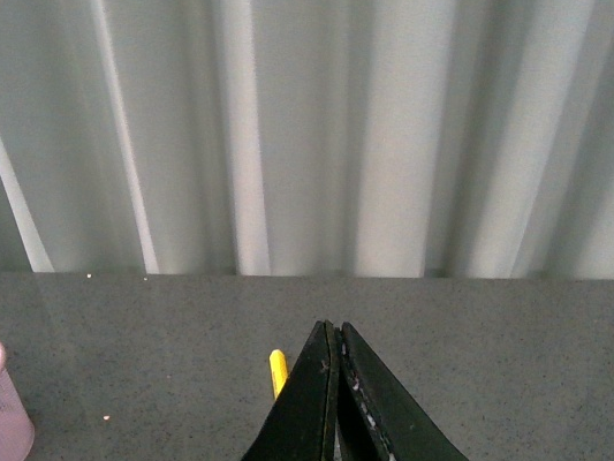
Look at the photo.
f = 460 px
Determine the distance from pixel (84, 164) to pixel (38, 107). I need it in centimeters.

around 9.2 cm

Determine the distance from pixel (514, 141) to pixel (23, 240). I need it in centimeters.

around 63.0 cm

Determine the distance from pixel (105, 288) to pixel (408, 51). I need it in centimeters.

around 46.5 cm

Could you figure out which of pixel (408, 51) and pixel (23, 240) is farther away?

pixel (23, 240)

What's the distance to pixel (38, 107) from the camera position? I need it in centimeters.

around 52.0 cm

